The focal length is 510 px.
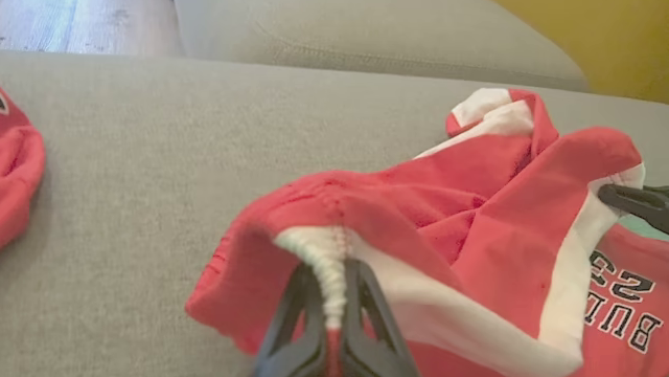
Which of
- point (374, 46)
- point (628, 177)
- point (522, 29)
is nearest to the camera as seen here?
point (628, 177)

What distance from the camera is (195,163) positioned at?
28.5cm

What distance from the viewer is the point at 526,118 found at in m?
0.31

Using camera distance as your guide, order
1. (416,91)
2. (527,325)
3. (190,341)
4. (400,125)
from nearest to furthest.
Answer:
(190,341), (527,325), (400,125), (416,91)

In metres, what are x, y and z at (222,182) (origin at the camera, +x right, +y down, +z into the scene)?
(-0.060, -0.003, 0.276)

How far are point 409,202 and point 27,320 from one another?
166 mm

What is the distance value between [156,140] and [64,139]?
4.8 centimetres

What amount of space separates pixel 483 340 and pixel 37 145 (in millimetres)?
233

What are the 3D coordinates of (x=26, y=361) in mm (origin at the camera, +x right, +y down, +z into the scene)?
(-108, 61, 172)

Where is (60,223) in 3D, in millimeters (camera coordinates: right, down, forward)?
(-123, 16, 227)

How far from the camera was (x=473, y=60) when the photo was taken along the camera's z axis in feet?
2.38

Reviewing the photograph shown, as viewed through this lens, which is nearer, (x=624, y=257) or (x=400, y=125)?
(x=624, y=257)

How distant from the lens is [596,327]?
23.1 centimetres

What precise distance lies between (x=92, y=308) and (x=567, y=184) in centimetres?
23.3

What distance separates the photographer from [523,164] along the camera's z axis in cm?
29.4

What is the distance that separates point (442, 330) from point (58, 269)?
0.528 ft

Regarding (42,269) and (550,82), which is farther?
(550,82)

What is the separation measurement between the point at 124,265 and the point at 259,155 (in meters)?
0.11

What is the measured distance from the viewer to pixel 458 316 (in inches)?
4.99

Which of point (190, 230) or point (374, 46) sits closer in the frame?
point (190, 230)

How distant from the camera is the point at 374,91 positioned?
431mm

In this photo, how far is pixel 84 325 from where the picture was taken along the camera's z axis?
0.19m

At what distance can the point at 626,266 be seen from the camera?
0.27m
